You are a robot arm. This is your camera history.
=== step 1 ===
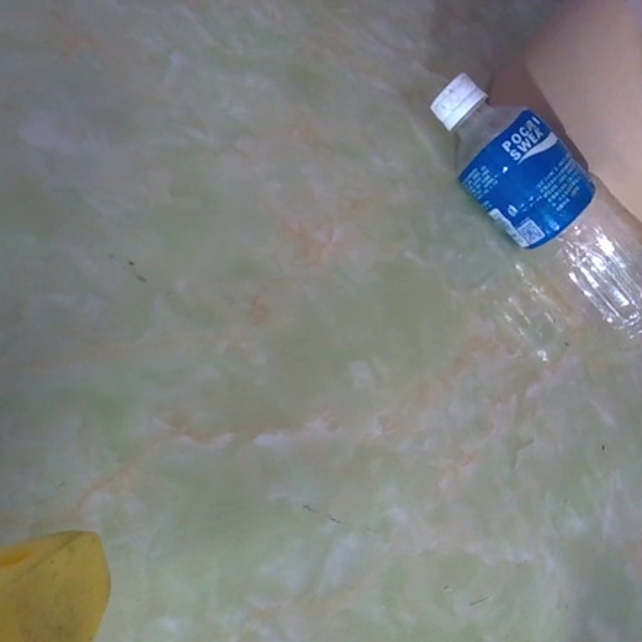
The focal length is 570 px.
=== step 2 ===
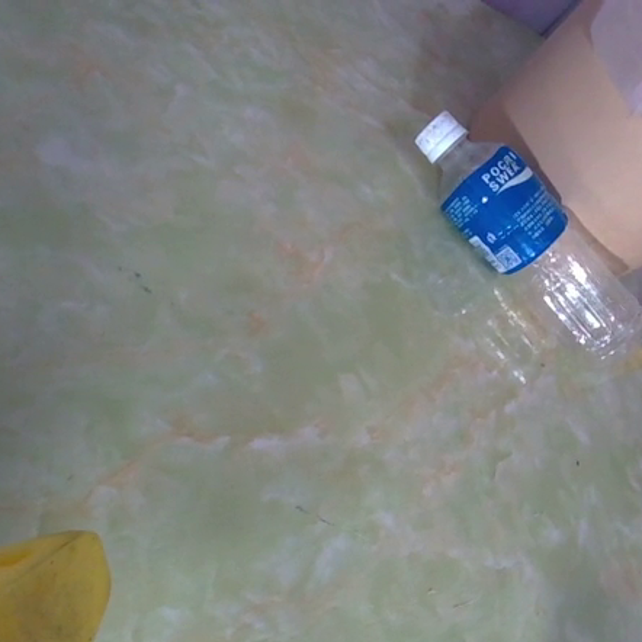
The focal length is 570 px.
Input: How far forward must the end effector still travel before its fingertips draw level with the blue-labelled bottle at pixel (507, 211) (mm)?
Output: Approximately 298 mm
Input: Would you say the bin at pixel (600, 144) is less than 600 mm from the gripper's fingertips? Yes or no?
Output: Yes
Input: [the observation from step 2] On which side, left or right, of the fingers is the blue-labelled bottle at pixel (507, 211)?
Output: Right
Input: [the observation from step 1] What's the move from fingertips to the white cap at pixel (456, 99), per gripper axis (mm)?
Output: Right 39 mm / up 35 mm / forward 316 mm
